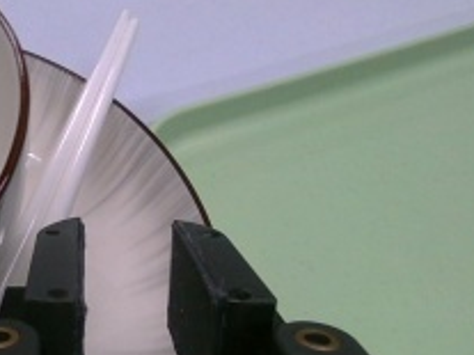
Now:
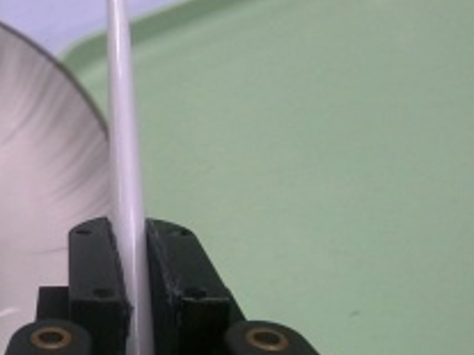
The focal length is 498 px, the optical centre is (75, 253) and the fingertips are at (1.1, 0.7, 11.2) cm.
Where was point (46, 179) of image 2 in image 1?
[129, 266]
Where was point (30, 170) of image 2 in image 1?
[111, 252]
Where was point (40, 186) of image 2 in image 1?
[119, 274]
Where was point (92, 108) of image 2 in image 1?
[189, 188]
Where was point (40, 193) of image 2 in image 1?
[118, 282]
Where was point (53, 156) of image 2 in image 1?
[140, 240]
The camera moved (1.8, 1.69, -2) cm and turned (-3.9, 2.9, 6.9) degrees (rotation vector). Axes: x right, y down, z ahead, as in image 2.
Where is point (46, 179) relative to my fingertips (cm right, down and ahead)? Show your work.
In image 1: (129, 266)
Lens distortion: small
With the camera's turn undone = (129, 266) rotated by (3.9, -2.9, -6.9) degrees = (103, 227)
Shift in x = 103 − 46 = 57 px
Pixels from centre = 103 − 75 = 28 px
Depth = (focal length × move right − pixels from centre × move ahead) / shift = (498 × 1.8 − 28 × (-2)) / 57 = (896.4 − (-56)) / 57 = 952.4 / 57 = 16.7 cm
Right of the camera = (x − centre x) × depth / focal length = (46 − 75) × 16.7 / 498 = -1.0 cm
Down from the camera = (y − centre y) × depth / focal length = (179 − 253) × 16.7 / 498 = -2.5 cm
From the fingertips = (right, down, depth) − fingertips = (-1.0, -2.5, 16.7) − (1.1, 0.7, 11.2) = (-2.1, -3.2, 5.5) cm
Between the fingers? no
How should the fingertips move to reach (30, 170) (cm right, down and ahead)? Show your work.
In image 1: (111, 252)
Lens distortion: small
With the camera's turn undone = (111, 252) rotated by (3.9, -2.9, -6.9) degrees = (83, 215)
Shift in x = 83 − 30 = 53 px
Pixels from centre = 83 − 75 = 8 px
Depth = (focal length × move right − pixels from centre × move ahead) / shift = (498 × 1.8 − 8 × (-2)) / 53 = (896.4 − (-16)) / 53 = 912.4 / 53 = 17.2 cm
Right of the camera = (x − centre x) × depth / focal length = (30 − 75) × 17.2 / 498 = -1.6 cm
Down from the camera = (y − centre y) × depth / focal length = (170 − 253) × 17.2 / 498 = -2.9 cm
From the fingertips = (right, down, depth) − fingertips = (-1.6, -2.9, 17.2) − (1.1, 0.7, 11.2) = (-2.7, -3.6, 6.0) cm
Between the fingers? no
